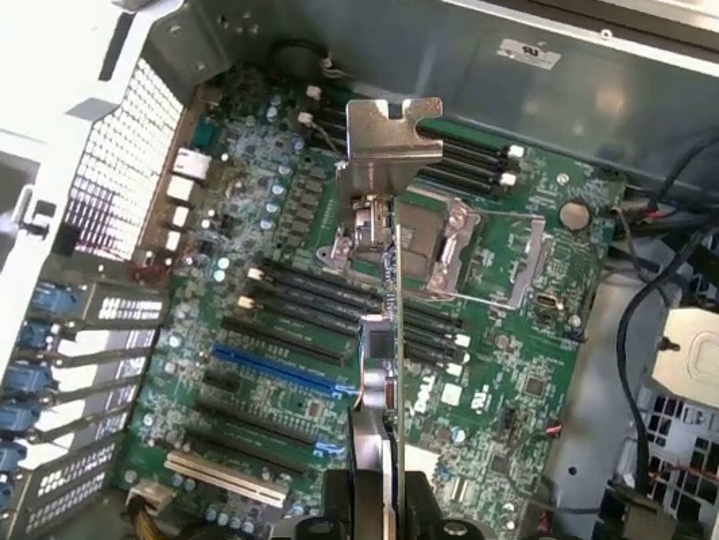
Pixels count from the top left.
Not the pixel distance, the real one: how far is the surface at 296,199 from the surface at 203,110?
94 millimeters
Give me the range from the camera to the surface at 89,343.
287 millimeters
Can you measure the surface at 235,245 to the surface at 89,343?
127 millimeters
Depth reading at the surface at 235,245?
381 millimeters
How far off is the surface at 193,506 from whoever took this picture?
362 millimeters
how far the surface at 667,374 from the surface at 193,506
310 millimeters
